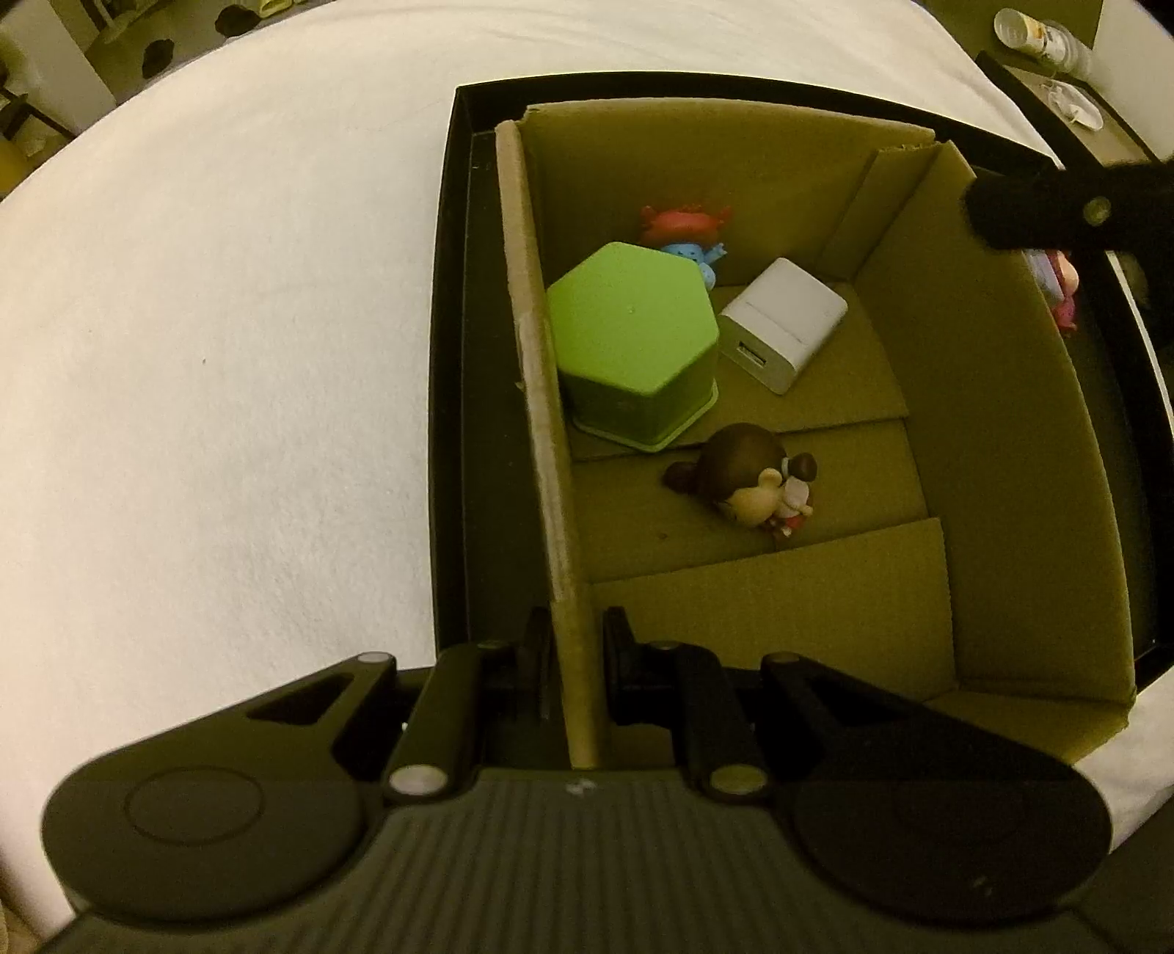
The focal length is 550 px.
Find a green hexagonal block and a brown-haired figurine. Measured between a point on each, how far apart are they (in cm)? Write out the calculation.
Green hexagonal block: at (633, 326), depth ≈ 14.7 cm
Brown-haired figurine: at (739, 472), depth ≈ 16.2 cm
Offset across the image ≈ 5.3 cm
Depth offset = 16.2 - 14.7 = 1.5 cm
Straight-line distance = √(offset across the image² + depth offset²) = √(5.3² + 1.5²) = 5.5 cm
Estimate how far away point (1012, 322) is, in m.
0.127
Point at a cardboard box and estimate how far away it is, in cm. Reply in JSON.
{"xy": [955, 571], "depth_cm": 17.2}
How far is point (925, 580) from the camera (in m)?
0.176
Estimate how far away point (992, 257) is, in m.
0.128
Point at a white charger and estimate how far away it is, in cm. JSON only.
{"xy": [780, 319], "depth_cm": 18.5}
